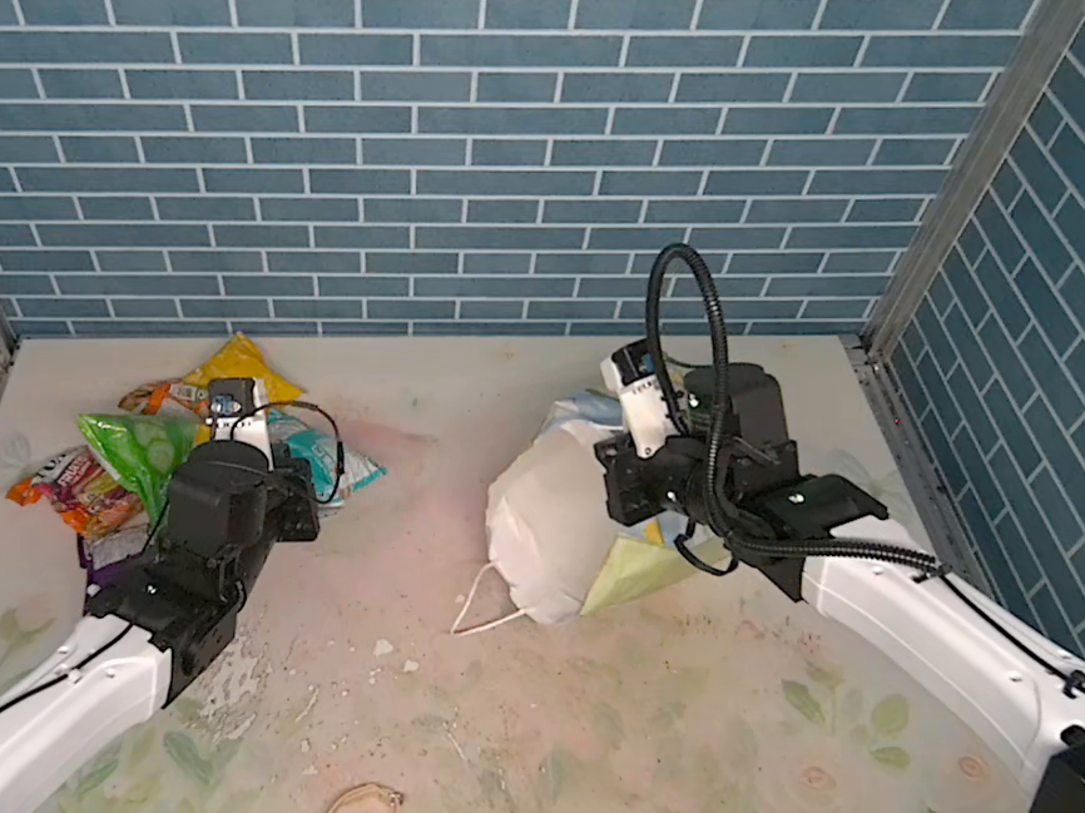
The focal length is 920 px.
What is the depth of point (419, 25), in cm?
94.7
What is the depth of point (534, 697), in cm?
92.4
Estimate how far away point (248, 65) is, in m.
0.99
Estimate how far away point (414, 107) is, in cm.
101.7
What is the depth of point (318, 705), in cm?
92.1
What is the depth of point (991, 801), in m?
0.86
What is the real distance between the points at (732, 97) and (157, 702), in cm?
85.6
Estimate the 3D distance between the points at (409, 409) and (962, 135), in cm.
71.6
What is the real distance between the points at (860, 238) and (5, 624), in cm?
110.3
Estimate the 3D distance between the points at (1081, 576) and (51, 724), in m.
0.95
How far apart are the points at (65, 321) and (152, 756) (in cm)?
64.3
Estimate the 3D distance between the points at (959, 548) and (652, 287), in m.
0.67
